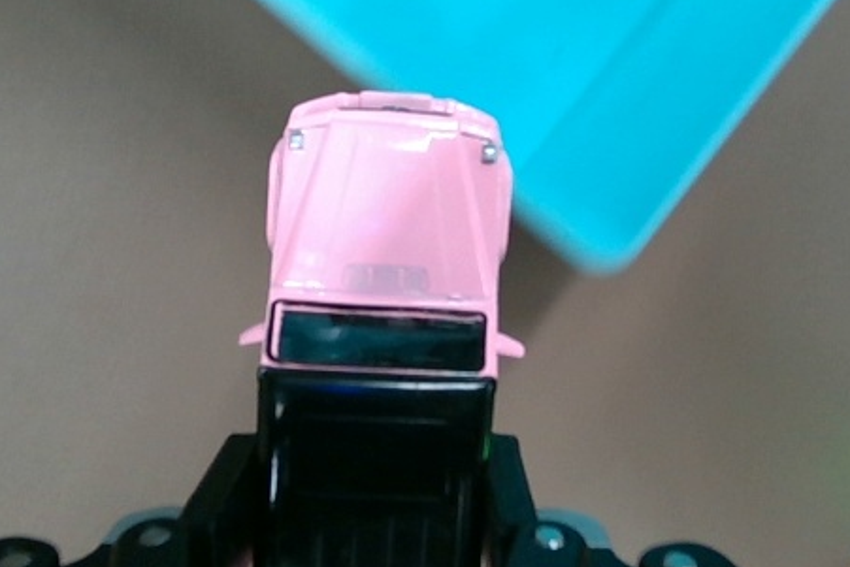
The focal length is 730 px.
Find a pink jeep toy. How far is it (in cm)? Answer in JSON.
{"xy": [387, 181], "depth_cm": 14.6}
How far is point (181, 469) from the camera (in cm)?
29.9
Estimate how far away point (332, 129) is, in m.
0.146
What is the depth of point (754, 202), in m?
0.338
